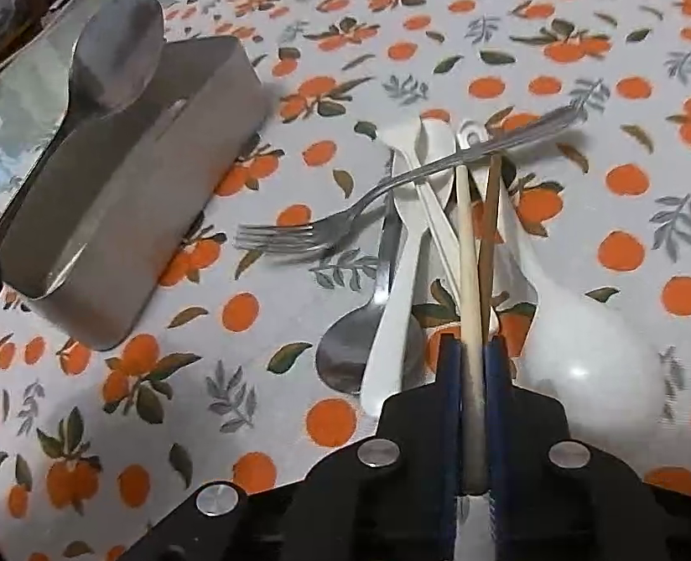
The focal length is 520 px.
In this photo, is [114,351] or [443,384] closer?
[443,384]

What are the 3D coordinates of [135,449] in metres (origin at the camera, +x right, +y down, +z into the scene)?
(-0.106, 0.083, 0.230)

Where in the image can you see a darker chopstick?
[492, 214]

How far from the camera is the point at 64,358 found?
282mm

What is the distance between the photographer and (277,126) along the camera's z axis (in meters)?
0.328

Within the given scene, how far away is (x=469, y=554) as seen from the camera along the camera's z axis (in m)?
0.159

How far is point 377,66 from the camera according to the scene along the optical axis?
32.9cm

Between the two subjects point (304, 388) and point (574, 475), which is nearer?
point (574, 475)

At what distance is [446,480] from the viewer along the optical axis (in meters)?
0.078

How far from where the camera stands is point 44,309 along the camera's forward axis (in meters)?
0.237

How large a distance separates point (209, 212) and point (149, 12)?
17.0 centimetres

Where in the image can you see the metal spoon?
(115, 63)

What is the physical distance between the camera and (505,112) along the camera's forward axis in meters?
0.266

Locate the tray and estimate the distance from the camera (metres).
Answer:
[140,197], 0.262 metres

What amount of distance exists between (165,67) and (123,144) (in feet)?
0.220

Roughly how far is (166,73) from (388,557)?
0.389m

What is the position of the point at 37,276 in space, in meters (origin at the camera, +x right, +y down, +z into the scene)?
(-0.223, 0.003, 0.322)

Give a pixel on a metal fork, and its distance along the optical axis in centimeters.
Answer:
(336, 230), 25.7 centimeters

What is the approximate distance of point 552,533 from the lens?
0.217ft

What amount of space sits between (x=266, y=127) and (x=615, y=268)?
235 millimetres

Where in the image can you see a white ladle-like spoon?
(593, 373)

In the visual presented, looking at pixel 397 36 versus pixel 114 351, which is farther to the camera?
pixel 397 36
